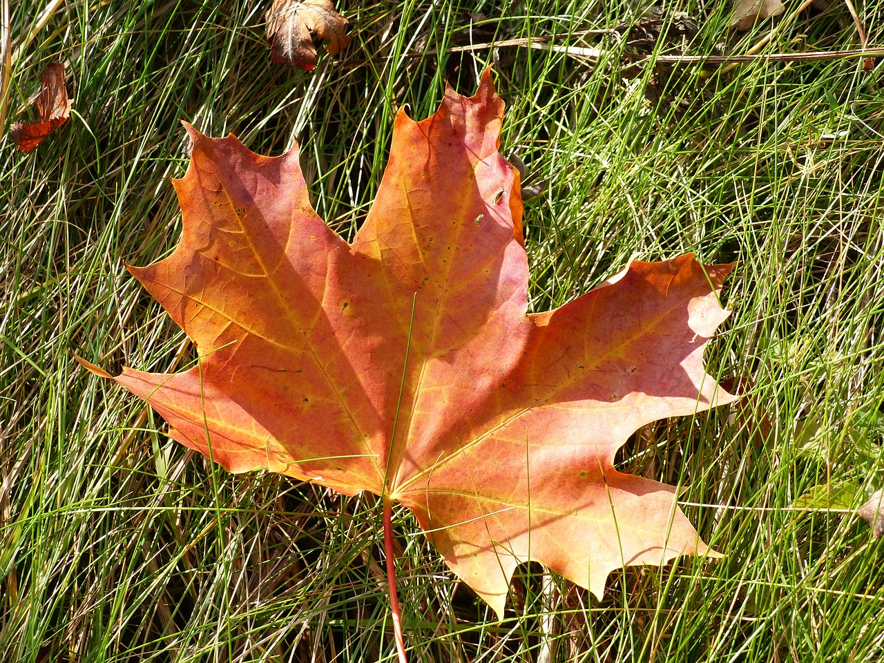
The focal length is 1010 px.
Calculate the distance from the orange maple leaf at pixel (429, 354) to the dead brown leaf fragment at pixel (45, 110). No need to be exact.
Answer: 15 centimetres
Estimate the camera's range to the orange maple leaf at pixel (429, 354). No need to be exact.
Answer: 25 centimetres
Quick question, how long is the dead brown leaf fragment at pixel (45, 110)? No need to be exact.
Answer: 3 centimetres
